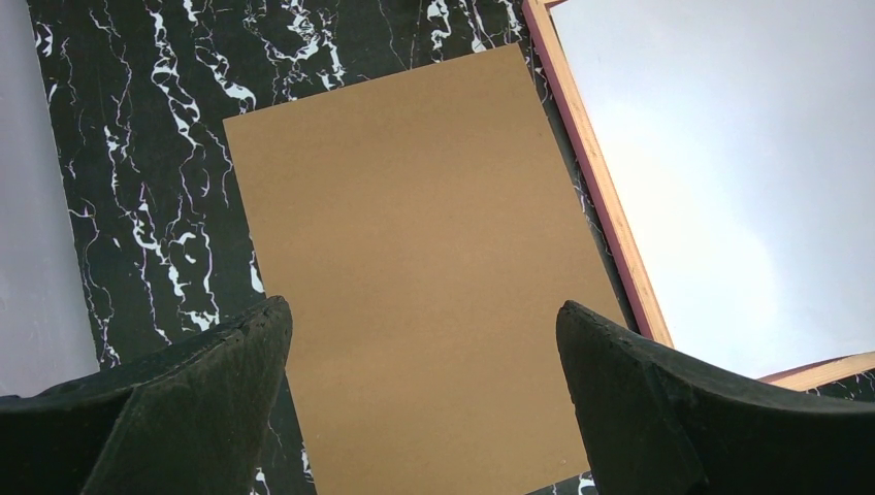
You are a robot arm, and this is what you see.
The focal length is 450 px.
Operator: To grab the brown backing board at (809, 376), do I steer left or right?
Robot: Right.
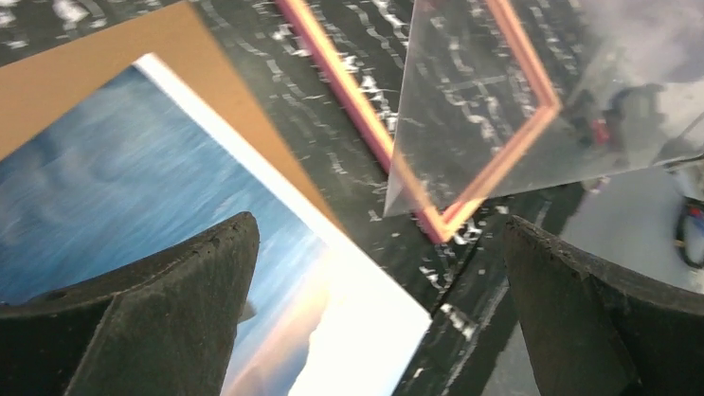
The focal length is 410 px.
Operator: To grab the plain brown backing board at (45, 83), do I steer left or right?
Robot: Left.
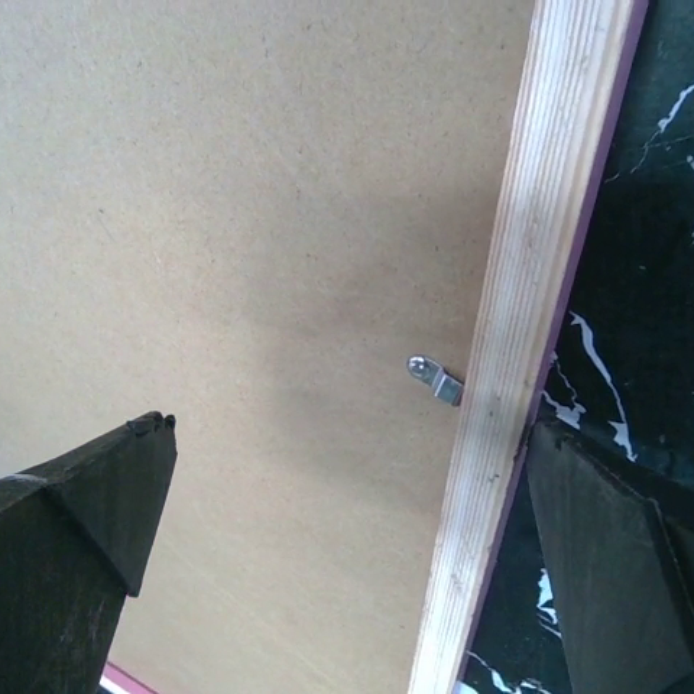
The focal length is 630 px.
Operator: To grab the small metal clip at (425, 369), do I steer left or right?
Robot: Right.
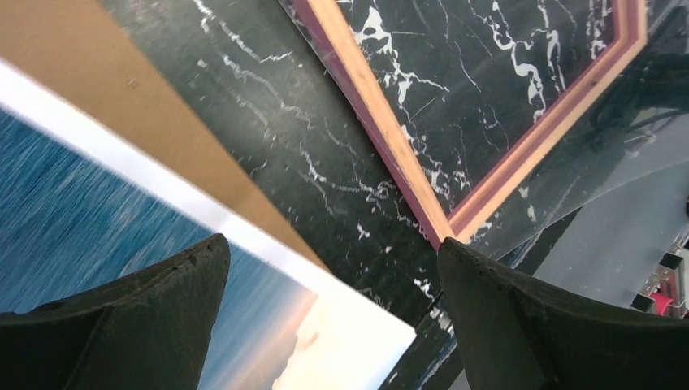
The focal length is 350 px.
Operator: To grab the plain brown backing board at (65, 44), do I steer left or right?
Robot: Left.
